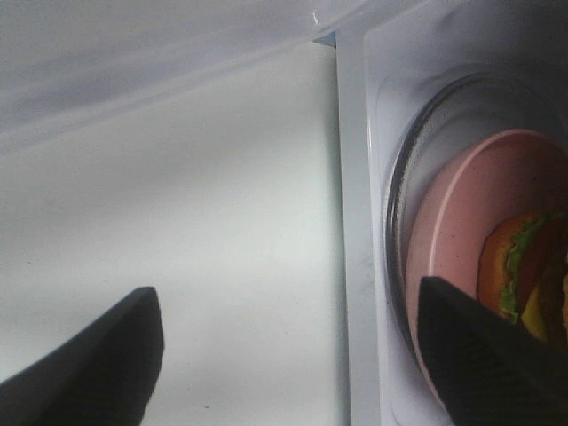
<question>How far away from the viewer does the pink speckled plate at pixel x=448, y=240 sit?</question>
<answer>292 mm.</answer>
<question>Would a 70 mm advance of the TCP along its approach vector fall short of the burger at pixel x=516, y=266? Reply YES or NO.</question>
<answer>YES.</answer>
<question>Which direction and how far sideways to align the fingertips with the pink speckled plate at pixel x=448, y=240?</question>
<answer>106 mm right.</answer>
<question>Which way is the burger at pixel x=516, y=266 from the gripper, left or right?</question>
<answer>Right.</answer>
